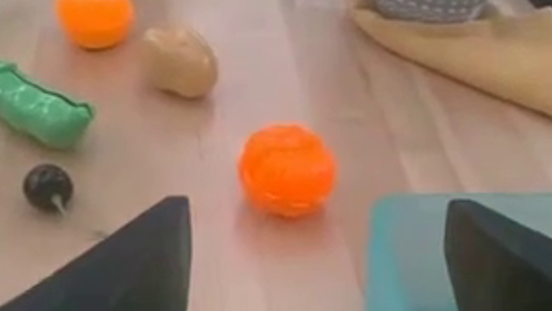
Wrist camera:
From the lens, the orange toy fruit located at (x=285, y=166) is about 32.0 centimetres away.
The orange toy fruit located at (x=285, y=166) is approximately 5.0 centimetres in width.
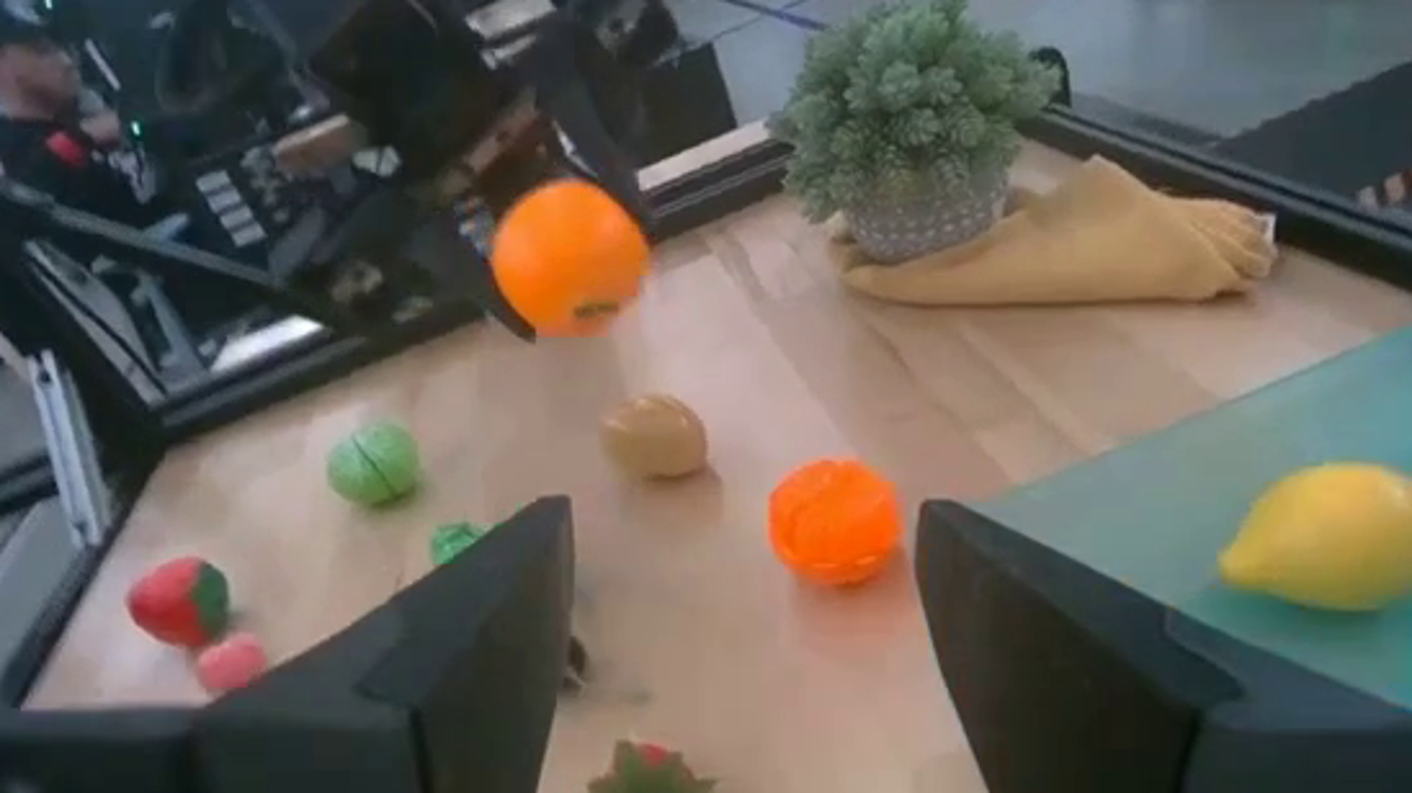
From the lens, the smooth yellow toy lemon is about 24.3 centimetres away.
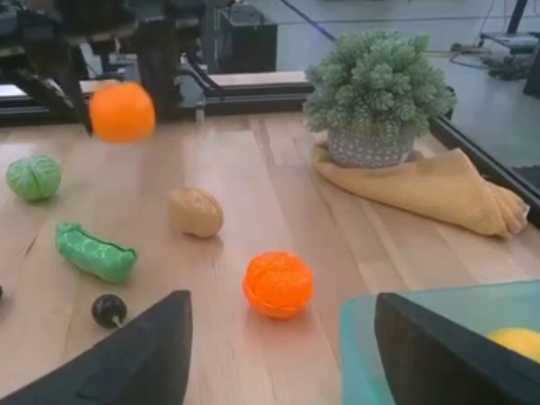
From the lens, the orange toy fruit located at (x=277, y=284) is about 32.1 centimetres away.
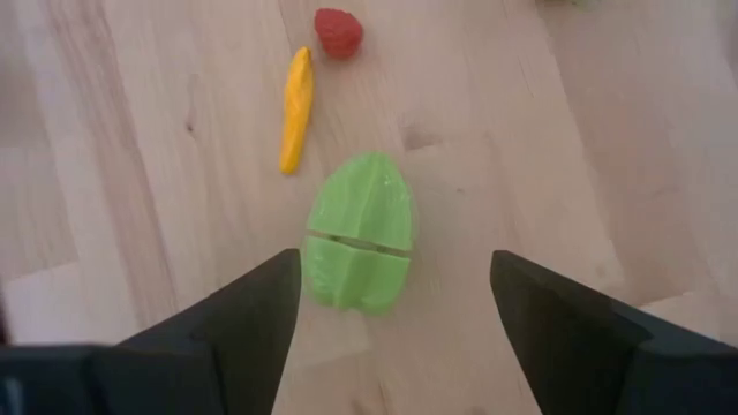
From the lens, the red strawberry is about 19.1 centimetres away.
